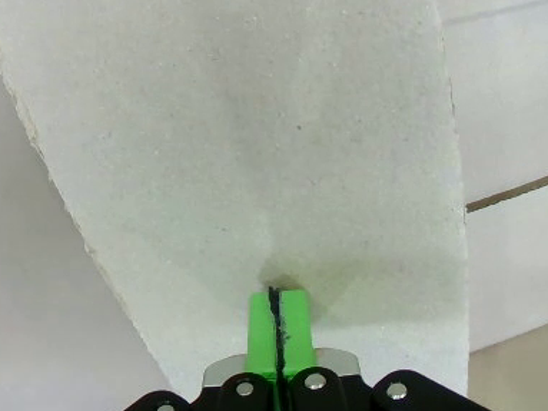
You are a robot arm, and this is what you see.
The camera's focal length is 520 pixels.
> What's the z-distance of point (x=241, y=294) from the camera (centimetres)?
~15.3 cm
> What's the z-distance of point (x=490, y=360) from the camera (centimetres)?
~31.3 cm
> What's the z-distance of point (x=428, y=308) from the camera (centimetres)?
~15.5 cm
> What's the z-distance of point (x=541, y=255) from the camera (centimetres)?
~28.2 cm
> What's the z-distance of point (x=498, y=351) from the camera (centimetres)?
~31.6 cm
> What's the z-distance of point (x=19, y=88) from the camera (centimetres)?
~12.1 cm
